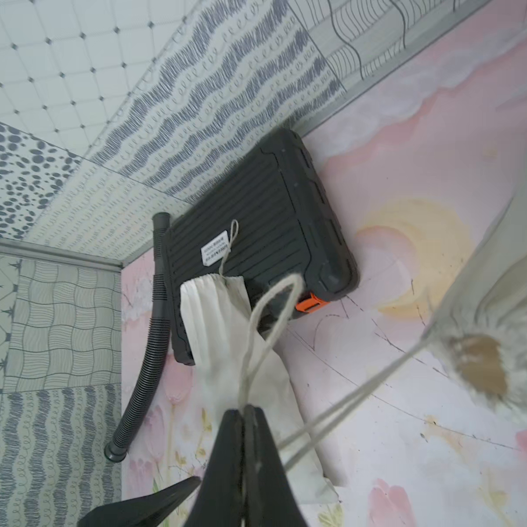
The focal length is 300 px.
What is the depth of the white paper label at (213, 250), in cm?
58.1
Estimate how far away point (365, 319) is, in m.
0.415
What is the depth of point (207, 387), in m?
0.416
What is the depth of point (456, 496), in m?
0.319
